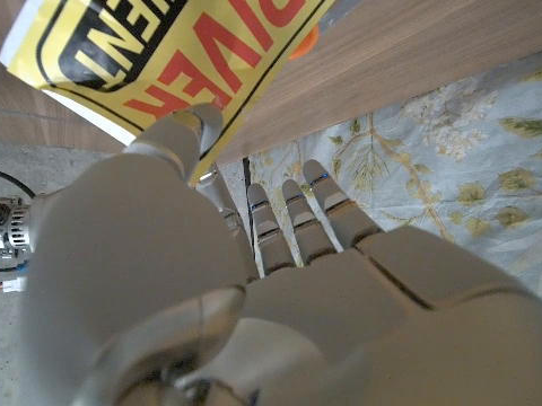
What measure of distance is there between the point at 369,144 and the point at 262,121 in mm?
217

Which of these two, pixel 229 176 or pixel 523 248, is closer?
pixel 523 248

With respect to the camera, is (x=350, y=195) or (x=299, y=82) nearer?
(x=299, y=82)

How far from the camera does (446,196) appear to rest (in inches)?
16.27

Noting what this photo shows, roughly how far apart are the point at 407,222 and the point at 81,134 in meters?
0.688

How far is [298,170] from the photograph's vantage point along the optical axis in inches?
26.50

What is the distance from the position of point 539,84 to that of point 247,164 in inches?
26.44

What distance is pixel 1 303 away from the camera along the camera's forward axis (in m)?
0.540

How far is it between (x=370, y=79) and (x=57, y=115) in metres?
0.543

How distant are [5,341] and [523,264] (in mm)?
993

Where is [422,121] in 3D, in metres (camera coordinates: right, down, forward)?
(0.245, -0.122, 0.438)

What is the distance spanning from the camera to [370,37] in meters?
0.295

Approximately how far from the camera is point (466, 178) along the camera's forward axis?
1.291ft

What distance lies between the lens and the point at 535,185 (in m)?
0.337

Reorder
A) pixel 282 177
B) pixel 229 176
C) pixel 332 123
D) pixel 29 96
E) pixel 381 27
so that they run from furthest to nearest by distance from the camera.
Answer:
pixel 229 176
pixel 282 177
pixel 332 123
pixel 29 96
pixel 381 27

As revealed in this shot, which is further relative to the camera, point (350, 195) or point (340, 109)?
point (350, 195)

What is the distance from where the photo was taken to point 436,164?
16.58 inches

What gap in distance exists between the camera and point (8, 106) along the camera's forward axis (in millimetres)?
389

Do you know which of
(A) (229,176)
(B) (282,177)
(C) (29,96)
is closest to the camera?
(C) (29,96)

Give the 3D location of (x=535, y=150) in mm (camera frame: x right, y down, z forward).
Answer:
(321, -58, 339)

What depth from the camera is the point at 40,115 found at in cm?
43.1

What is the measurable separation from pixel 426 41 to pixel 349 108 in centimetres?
17.7

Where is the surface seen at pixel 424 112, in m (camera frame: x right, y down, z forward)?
(0.247, -0.136, 0.438)
